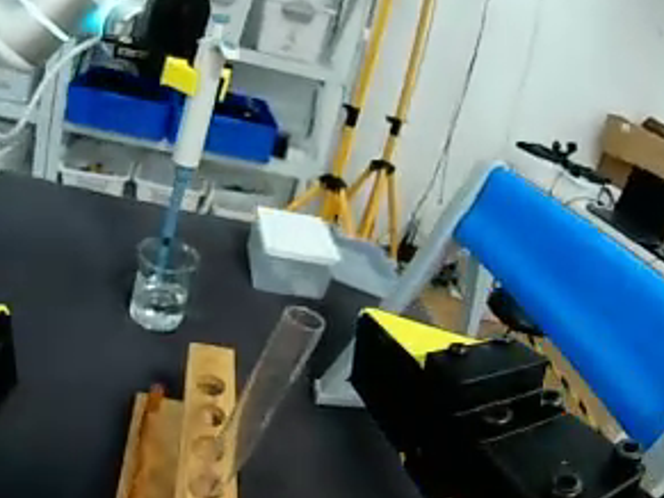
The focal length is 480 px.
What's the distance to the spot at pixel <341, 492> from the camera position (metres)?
Roughly 0.380 metres.
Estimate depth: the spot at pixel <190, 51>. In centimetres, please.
Roughly 46.7 centimetres.
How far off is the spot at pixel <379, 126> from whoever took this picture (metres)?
Roughly 2.496 metres.
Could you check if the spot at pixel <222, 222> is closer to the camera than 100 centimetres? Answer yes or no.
Yes.
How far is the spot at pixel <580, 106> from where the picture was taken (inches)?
Roughly 112.8 inches.
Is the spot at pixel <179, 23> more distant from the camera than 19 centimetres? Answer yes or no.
Yes.
